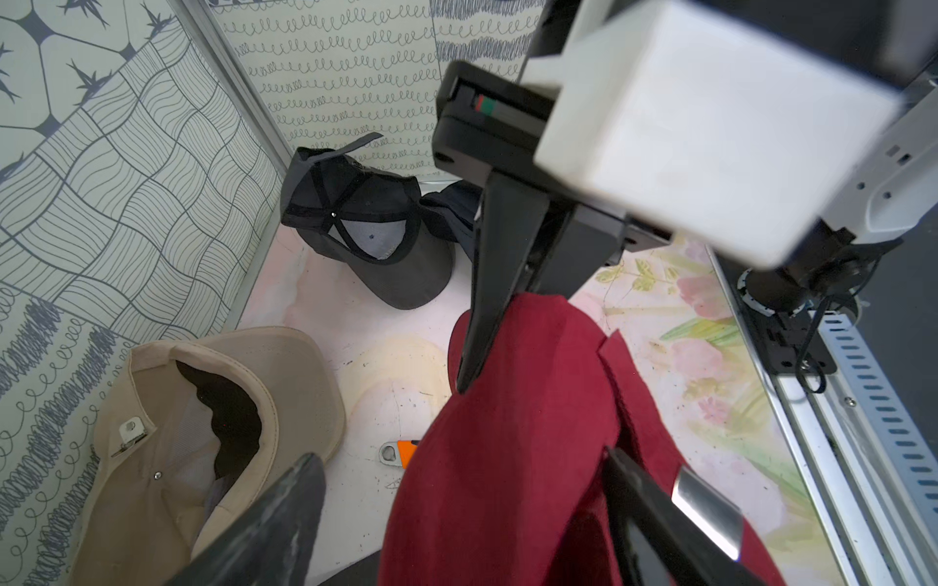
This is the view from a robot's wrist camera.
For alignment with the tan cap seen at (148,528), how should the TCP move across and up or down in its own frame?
Left by 32.5 cm, down by 27.6 cm
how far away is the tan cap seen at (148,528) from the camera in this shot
About 34.0 cm
